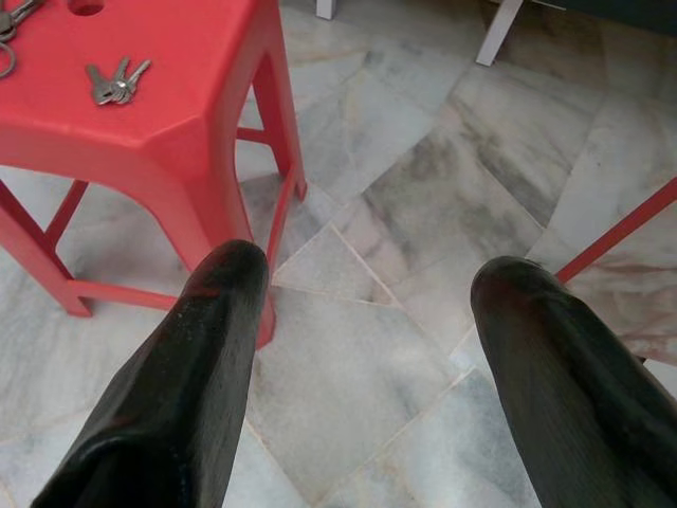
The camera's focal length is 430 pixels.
Prompt: Give me the direct distance from the surface at (25,331) to the marble floor at pixel (423,202). Answer in cm.
Response: ~71 centimeters

Prompt: Give me the direct distance from the surface at (379,174) to the surface at (552,325). Answer in cm.
Response: ~79 centimeters

Prompt: Give me the direct distance from the surface at (642,270) to the surface at (386,465). Answer in cm.
Response: ~45 centimeters

Prompt: Give me the direct distance from the surface at (55,287) to the surface at (63,300). Answer in cm.
Response: ~3 centimeters

Prompt: What depth does the camera see the marble floor at pixel (423,202) at? Answer in cm.
Response: ~83 centimeters

